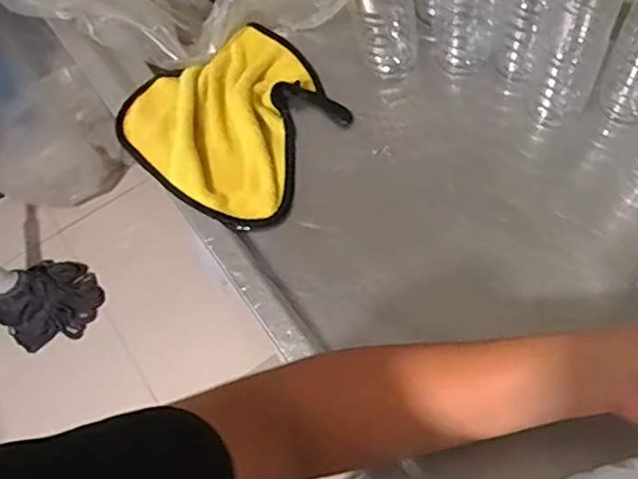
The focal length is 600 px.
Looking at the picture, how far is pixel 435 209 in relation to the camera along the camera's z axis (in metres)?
0.592

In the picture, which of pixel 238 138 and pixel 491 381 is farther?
pixel 238 138

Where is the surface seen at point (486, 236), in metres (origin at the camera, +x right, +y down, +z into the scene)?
(0.164, -0.002, 0.568)

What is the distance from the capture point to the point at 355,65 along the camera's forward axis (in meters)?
0.658

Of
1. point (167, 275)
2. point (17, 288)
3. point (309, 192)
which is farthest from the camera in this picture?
point (167, 275)

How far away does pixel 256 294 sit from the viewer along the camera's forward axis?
581mm

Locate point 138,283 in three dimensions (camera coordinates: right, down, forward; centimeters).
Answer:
(-47.8, 12.7, 175.2)

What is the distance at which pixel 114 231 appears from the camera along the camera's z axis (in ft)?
5.703

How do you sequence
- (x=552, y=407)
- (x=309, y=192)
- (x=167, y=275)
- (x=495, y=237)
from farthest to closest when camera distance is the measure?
(x=167, y=275) > (x=309, y=192) > (x=495, y=237) > (x=552, y=407)

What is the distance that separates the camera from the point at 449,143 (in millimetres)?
612

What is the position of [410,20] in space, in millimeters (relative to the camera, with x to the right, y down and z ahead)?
(93, -215, 604)

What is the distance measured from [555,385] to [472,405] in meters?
0.054

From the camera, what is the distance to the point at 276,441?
350mm

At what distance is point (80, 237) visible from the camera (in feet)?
5.699

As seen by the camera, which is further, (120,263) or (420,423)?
(120,263)

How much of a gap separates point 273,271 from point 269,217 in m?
0.056

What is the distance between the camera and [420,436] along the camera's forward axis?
0.364 metres

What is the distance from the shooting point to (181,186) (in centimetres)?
62.9

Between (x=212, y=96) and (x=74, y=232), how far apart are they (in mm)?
1192

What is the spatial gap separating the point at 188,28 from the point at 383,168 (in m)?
0.323

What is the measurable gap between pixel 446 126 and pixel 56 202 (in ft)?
4.314

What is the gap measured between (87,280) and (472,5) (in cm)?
131.5
